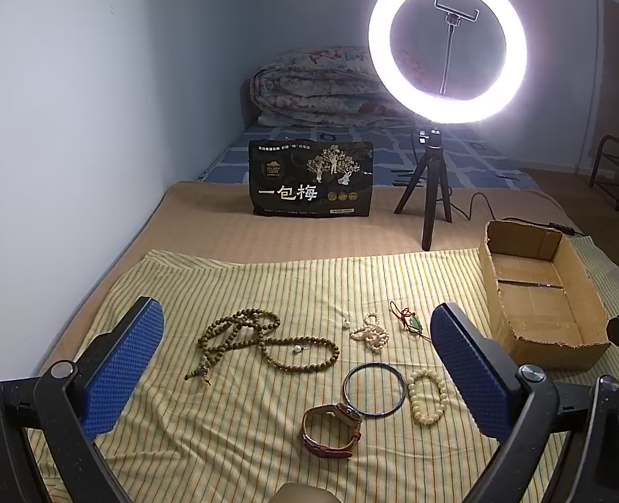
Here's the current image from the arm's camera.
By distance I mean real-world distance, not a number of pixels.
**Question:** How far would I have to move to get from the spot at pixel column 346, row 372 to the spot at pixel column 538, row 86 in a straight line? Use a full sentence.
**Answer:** Measured point to point, the spot at pixel column 346, row 372 and the spot at pixel column 538, row 86 are 206.0cm apart.

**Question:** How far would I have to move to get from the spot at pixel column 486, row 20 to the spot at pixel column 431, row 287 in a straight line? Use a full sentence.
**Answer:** Measured point to point, the spot at pixel column 486, row 20 and the spot at pixel column 431, row 287 are 42.0cm apart.

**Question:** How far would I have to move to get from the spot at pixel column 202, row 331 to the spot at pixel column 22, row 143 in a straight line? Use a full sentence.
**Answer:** Measured point to point, the spot at pixel column 202, row 331 and the spot at pixel column 22, row 143 are 34.8cm apart.

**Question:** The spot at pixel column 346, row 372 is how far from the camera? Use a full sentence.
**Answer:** The spot at pixel column 346, row 372 is at a depth of 35.4cm.

